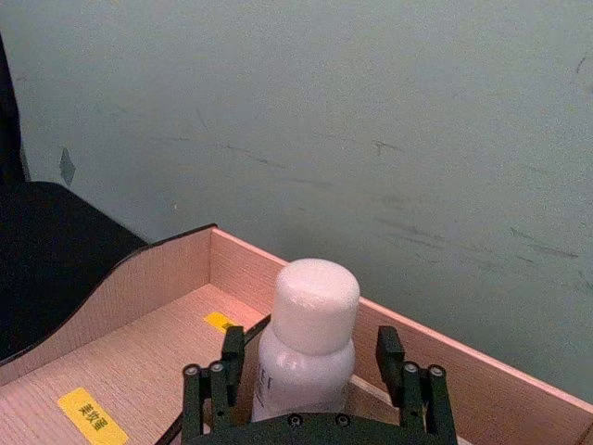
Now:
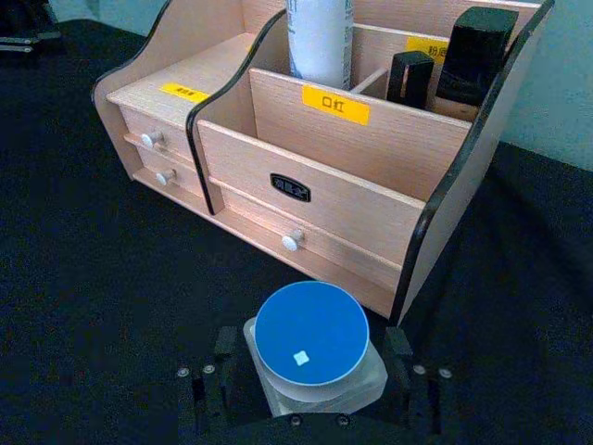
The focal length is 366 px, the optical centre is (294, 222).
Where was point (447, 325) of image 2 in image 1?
out of view
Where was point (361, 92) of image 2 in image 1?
out of view
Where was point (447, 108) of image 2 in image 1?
out of view
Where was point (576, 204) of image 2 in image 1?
out of view
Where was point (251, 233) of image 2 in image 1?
out of view
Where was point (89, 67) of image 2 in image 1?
[26, 250]
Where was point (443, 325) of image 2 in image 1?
out of view
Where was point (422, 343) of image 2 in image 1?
out of view
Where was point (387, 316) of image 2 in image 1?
out of view
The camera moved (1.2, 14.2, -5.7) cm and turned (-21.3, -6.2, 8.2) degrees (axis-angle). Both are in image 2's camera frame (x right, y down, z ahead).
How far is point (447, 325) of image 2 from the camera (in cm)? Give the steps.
In image 1: out of view, so can't triangulate
Depth ≈ 22.4 cm
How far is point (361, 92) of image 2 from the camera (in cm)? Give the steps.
In image 1: out of view, so can't triangulate
Depth ≈ 24.3 cm
